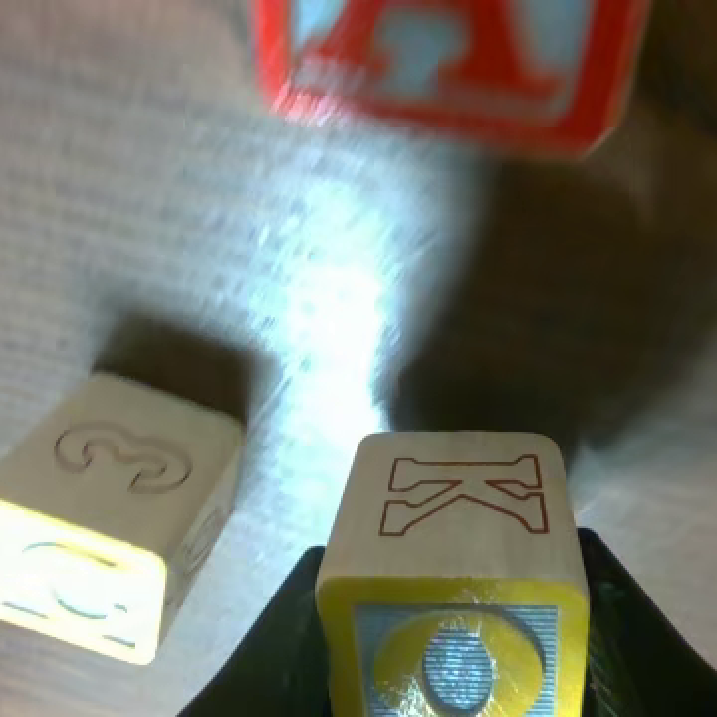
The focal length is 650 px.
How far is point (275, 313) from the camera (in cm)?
10.1
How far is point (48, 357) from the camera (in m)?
0.113
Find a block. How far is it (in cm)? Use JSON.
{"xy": [100, 506], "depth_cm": 9.2}
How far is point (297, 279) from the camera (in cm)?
9.7
